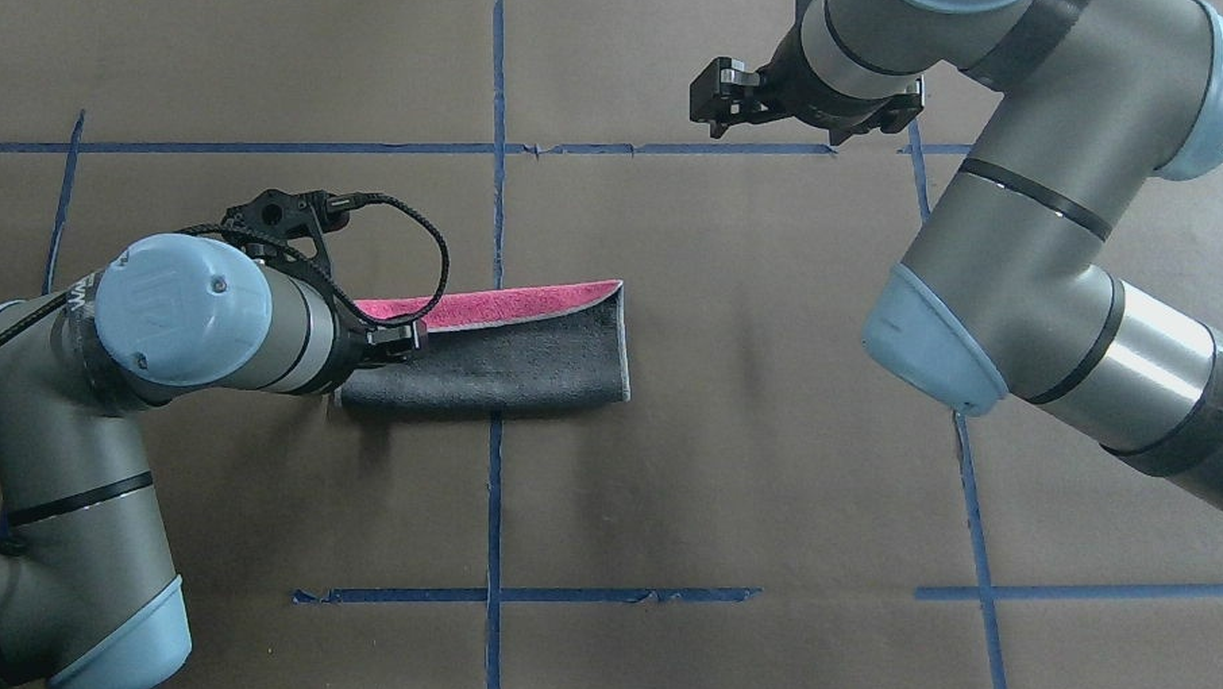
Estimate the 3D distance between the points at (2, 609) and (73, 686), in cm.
5.4
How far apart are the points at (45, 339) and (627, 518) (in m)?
0.474
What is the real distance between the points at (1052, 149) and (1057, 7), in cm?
6.4
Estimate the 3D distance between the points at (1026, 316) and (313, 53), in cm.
70.1
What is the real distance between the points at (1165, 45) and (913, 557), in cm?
48.4
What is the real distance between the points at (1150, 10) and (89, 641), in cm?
59.6
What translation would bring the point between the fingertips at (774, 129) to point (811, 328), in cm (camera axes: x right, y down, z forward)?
6.4, 16.2, 11.2
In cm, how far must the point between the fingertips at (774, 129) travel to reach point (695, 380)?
22.9
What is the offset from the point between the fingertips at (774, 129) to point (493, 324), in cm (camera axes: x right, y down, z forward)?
-21.8, 15.7, 9.4
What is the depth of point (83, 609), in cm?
49.1
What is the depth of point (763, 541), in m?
0.771
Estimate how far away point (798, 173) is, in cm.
89.3
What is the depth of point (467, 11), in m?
0.949
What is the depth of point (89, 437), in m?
0.506
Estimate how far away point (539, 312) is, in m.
0.823
